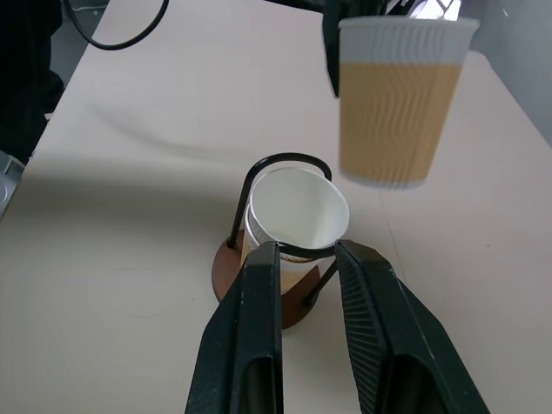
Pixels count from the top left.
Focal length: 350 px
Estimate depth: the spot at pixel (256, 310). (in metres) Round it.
0.07 metres
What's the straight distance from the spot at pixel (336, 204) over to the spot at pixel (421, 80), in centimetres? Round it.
11 centimetres
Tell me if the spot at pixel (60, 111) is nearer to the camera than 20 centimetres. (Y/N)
N
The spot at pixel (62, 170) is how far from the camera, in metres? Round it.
0.34 metres
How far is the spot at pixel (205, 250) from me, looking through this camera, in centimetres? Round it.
32 centimetres
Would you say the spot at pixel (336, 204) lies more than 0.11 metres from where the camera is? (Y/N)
Y
